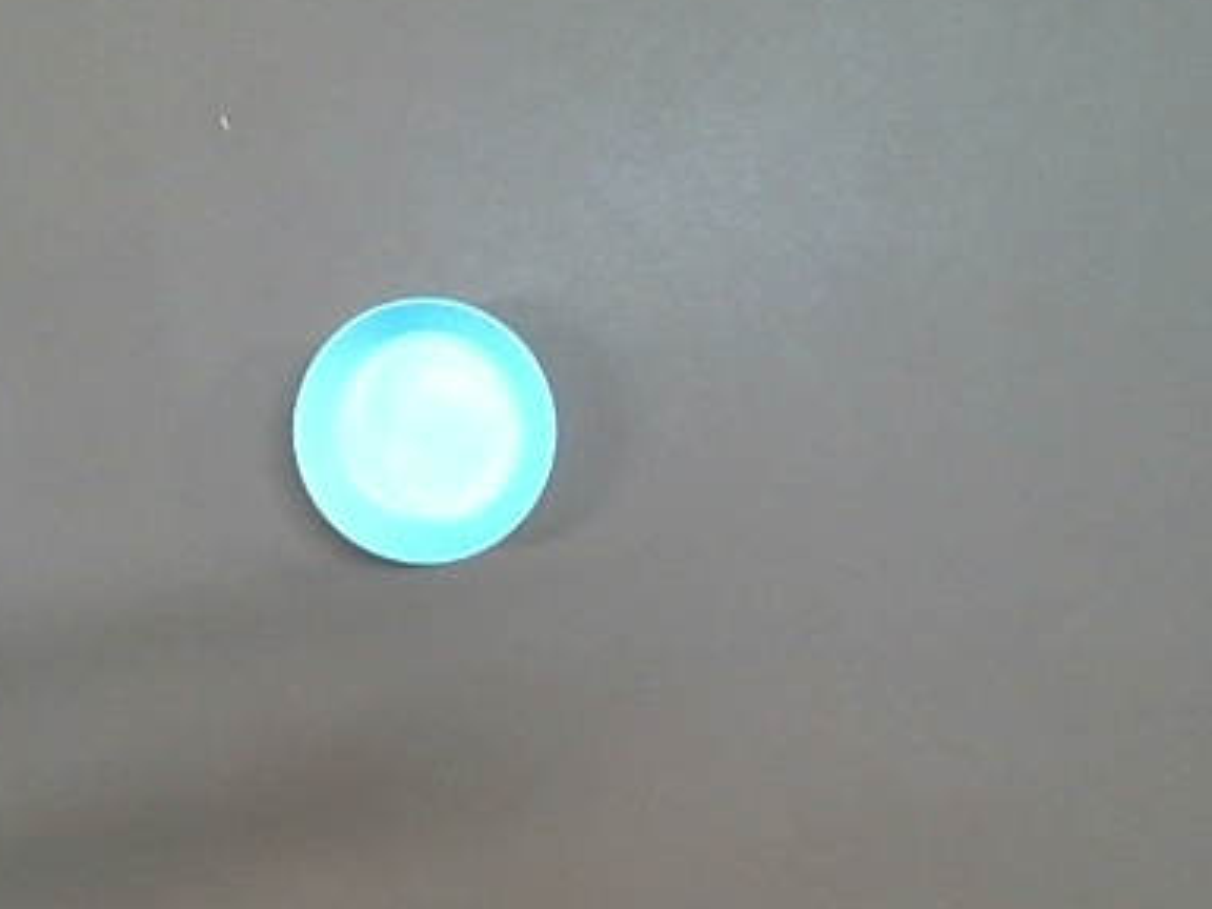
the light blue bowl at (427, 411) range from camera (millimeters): 584
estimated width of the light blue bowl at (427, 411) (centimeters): 12.0
